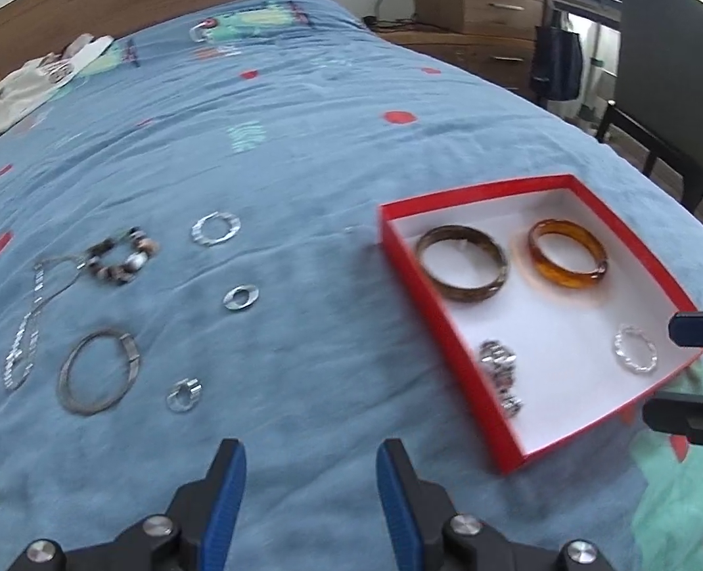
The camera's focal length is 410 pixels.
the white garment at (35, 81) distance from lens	0.894m
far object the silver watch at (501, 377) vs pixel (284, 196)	Pixel (284, 196)
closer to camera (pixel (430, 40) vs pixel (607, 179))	Pixel (607, 179)
